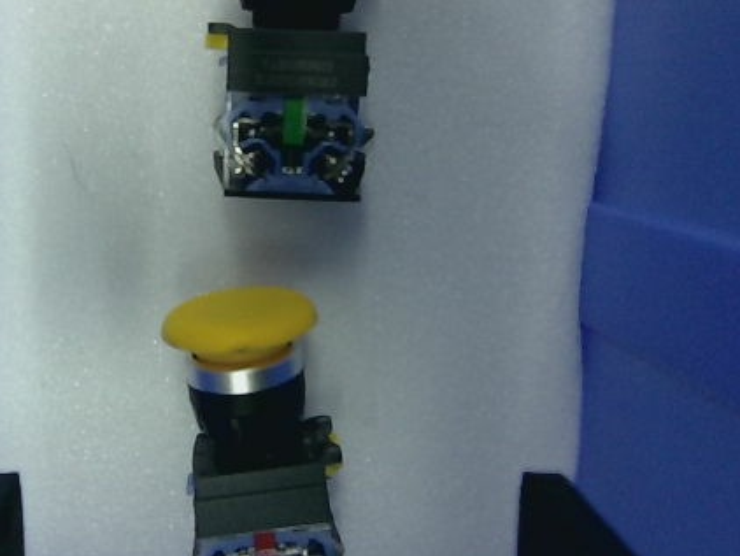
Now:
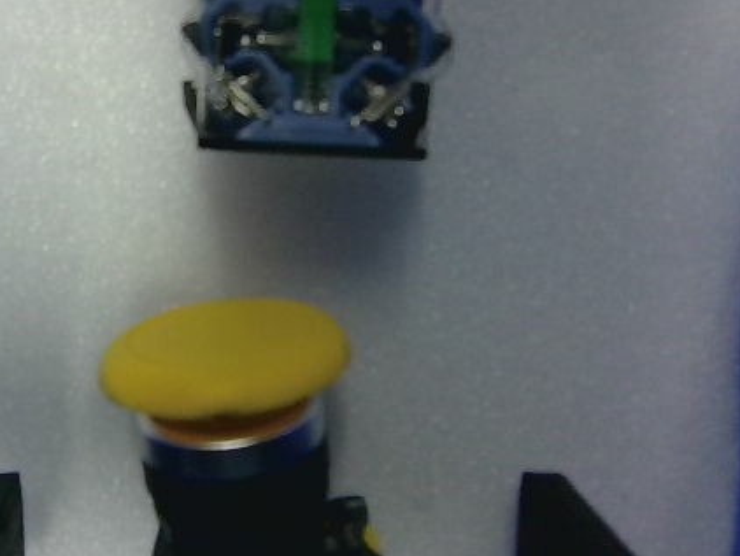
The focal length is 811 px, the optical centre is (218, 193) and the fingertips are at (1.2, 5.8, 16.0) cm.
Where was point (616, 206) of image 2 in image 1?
[493, 226]
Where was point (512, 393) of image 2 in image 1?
[428, 347]
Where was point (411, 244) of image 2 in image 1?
[359, 251]
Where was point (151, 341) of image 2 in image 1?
[192, 311]
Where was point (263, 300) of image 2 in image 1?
[263, 288]
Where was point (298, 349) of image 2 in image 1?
[284, 317]
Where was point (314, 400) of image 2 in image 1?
[296, 346]
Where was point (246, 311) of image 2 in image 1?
[251, 294]
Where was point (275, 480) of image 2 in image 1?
[271, 394]
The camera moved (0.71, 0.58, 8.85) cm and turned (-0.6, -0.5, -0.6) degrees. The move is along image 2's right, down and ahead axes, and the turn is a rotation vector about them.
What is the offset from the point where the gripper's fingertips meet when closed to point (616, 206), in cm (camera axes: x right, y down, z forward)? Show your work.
Same point in image 1: (493, 226)
Lens distortion: small
With the camera's turn undone = (493, 226) rotated by (0.6, 0.5, 0.6) degrees = (500, 221)
Shift in x = 500 - 616 = -116 px
Pixels from centre = 500 - 218 = 282 px
Depth = (focal length × move right - pixels from centre × move ahead) / shift = (811 × 0.71 - 282 × 8.85) / (-116) = (575.81 - 2495.7) / (-116) = -1919.89 / (-116) = 16.6 cm
Right of the camera = (x - centre x) × depth / focal length = (616 - 218) × 16.6 / 811 = 8.1 cm
Down from the camera = (y - centre y) × depth / focal length = (206 - 193) × 16.6 / 811 = 0.3 cm
From the fingertips = (right, down, depth) - fingertips = (8.1, 0.3, 16.6) - (1.2, 5.8, 16.0) = (6.9, -5.5, 0.6) cm
Between the fingers? no
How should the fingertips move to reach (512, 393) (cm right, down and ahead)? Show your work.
Same point in image 1: (428, 347)
Lens distortion: small
With the camera's turn undone = (428, 347) rotated by (0.6, 0.5, 0.6) degrees = (434, 341)
Shift in x = 434 - 512 = -78 px
Pixels from centre = 434 - 218 = 216 px
Depth = (focal length × move right - pixels from centre × move ahead) / shift = (811 × 0.71 - 216 × 8.85) / (-78) = (575.81 - 1911.6) / (-78) = -1335.79 / (-78) = 17.1 cm
Right of the camera = (x - centre x) × depth / focal length = (512 - 218) × 17.1 / 811 = 6.2 cm
Down from the camera = (y - centre y) × depth / focal length = (393 - 193) × 17.1 / 811 = 4.2 cm
From the fingertips = (right, down, depth) - fingertips = (6.2, 4.2, 17.1) - (1.2, 5.8, 16.0) = (5.0, -1.6, 1.1) cm
Between the fingers? no
